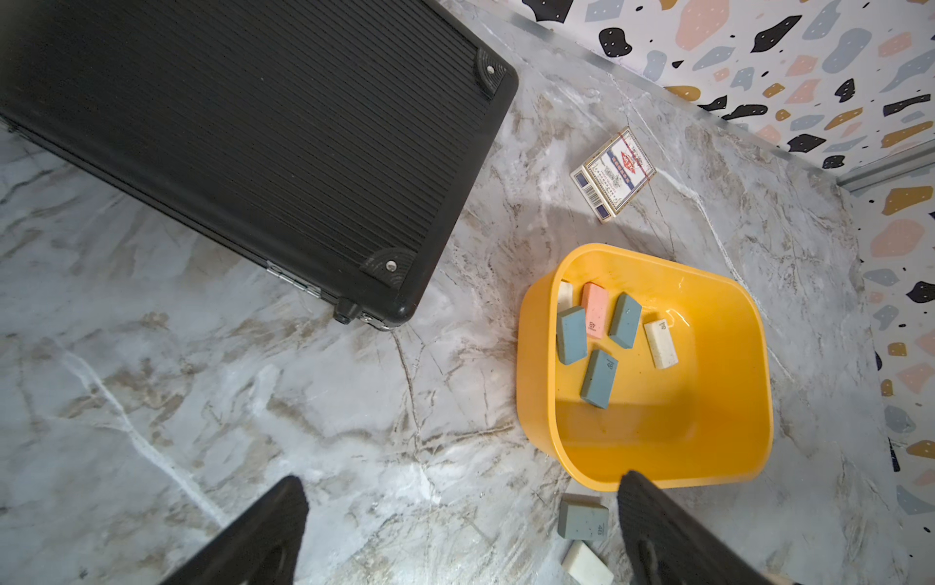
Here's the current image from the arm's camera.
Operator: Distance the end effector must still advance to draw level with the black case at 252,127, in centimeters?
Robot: 13.5 centimeters
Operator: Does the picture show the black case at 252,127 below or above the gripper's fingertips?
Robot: above
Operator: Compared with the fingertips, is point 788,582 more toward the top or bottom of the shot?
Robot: bottom
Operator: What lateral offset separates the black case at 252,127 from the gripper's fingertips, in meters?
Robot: left 0.112 meters
